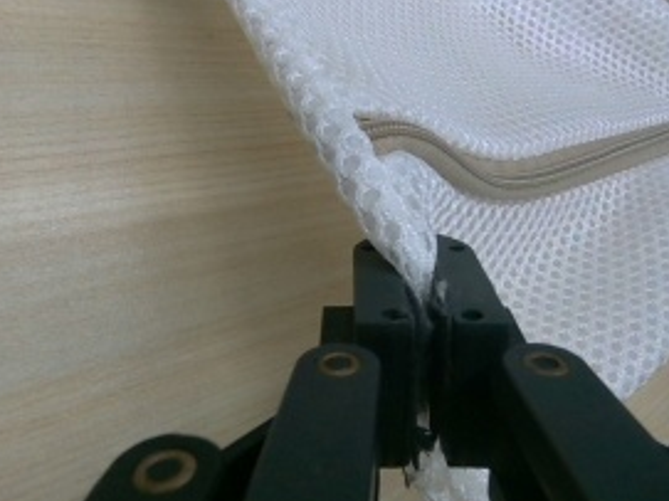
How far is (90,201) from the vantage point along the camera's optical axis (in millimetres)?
129

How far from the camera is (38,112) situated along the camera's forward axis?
0.13 metres

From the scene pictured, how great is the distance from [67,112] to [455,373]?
110 mm

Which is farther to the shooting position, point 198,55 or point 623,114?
point 623,114

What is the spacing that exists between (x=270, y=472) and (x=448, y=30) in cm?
19.6

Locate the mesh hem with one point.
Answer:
(386,211)

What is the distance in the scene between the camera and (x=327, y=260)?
160mm

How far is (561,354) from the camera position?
2.78 inches

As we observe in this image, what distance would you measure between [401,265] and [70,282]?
0.08 m

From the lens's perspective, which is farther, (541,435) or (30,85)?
(30,85)

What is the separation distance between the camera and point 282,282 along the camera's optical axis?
0.15m

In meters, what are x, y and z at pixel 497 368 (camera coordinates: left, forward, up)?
(-0.022, 0.070, -0.016)

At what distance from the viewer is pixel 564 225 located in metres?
0.19

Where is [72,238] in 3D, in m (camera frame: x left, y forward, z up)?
(0.059, 0.125, 0.003)

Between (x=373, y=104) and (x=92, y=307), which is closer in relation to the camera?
(x=92, y=307)

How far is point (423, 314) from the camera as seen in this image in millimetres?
90

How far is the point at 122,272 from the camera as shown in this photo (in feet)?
0.42

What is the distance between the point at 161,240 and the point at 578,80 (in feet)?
0.63
